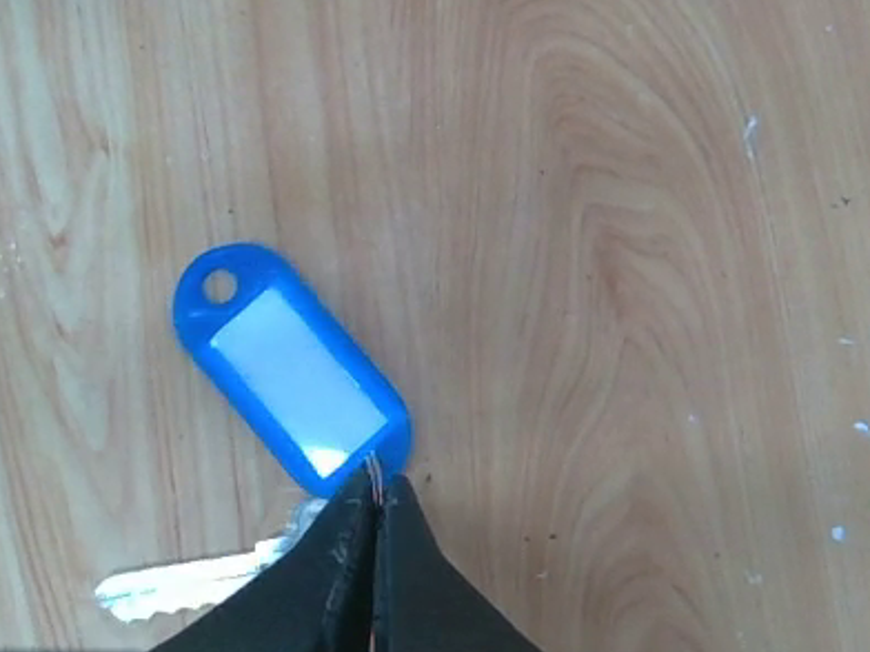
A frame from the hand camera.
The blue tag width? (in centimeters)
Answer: 2.1 centimetres
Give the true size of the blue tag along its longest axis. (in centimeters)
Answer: 4.3 centimetres
